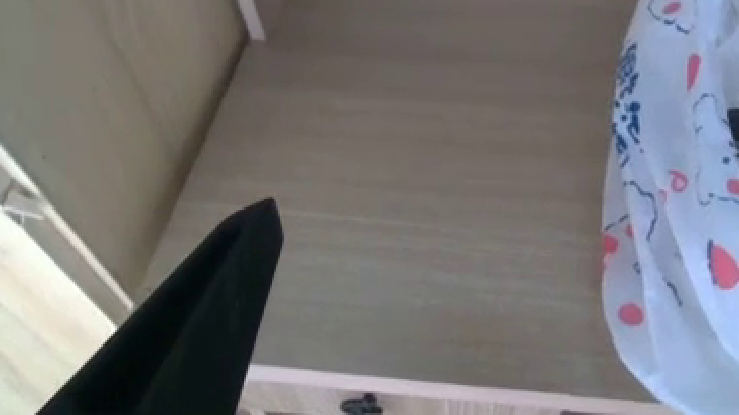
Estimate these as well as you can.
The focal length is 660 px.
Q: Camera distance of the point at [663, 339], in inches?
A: 15 inches
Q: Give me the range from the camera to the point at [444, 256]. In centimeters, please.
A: 48 centimeters
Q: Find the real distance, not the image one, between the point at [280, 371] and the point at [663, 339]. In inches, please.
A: 10 inches
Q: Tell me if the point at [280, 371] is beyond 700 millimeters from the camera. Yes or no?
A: No
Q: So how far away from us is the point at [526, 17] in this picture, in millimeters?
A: 640 millimeters
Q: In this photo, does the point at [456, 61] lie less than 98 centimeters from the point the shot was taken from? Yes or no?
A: Yes
